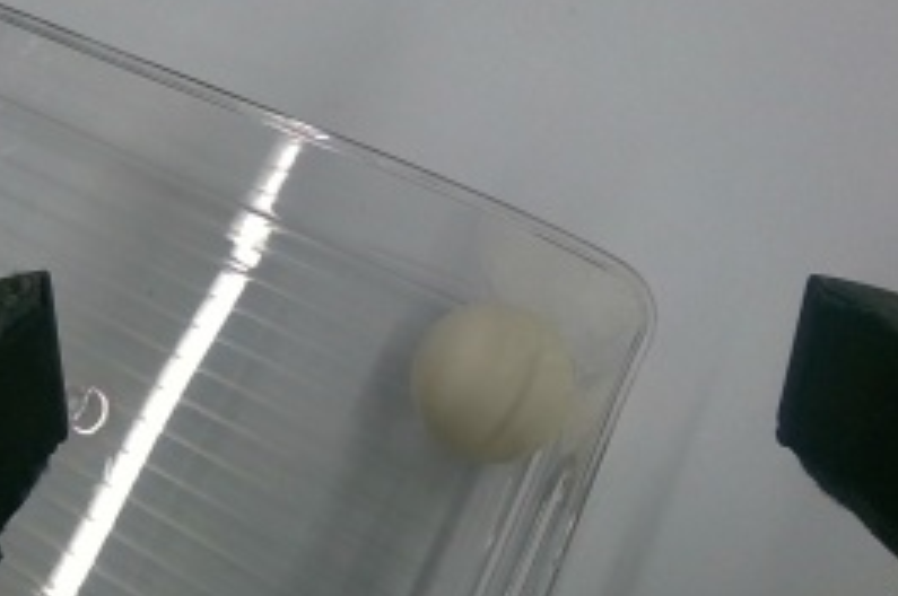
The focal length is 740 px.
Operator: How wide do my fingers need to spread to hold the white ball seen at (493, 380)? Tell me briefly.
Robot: The white ball seen at (493, 380) measures 0.038 m across.
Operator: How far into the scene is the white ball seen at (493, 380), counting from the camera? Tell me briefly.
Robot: The z-distance from the camera to the white ball seen at (493, 380) is 0.171 m.
